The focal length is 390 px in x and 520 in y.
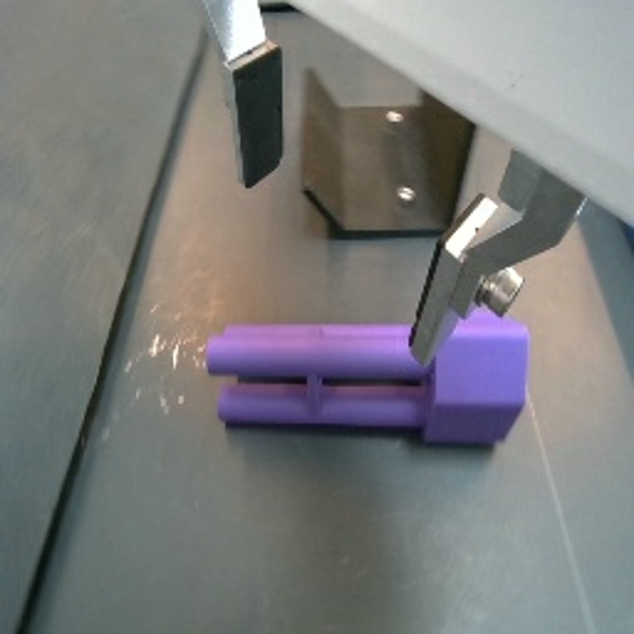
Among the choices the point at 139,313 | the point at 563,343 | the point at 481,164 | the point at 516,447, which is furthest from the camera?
the point at 481,164

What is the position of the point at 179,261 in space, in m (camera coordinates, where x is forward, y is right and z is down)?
(0.278, -0.093, -0.031)

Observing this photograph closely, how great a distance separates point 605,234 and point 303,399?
0.777 ft

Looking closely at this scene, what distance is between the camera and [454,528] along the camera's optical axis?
0.188 meters

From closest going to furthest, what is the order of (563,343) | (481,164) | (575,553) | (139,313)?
(575,553) < (563,343) < (139,313) < (481,164)

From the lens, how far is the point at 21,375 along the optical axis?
0.198 meters

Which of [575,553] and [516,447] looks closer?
[575,553]

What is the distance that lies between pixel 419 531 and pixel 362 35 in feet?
0.552

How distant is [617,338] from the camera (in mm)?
233

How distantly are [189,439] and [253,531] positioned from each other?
0.054 m

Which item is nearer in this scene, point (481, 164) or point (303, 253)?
point (303, 253)

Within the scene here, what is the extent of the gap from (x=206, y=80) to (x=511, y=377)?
1.169 ft

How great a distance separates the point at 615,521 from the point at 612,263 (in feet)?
0.453

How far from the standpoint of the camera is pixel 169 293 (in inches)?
10.41

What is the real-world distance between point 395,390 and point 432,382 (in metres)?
0.027

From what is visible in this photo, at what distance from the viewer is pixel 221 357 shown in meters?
0.192

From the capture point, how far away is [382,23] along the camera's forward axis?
2.94 inches

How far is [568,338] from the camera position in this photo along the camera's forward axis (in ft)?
0.768

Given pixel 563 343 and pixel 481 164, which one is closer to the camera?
pixel 563 343

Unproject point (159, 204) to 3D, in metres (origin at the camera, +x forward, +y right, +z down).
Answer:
(0.308, -0.119, -0.069)

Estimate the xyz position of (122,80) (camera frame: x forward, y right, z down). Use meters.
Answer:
(0.317, -0.154, -0.148)

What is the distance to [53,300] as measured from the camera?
221mm

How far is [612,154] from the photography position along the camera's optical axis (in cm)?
5.6
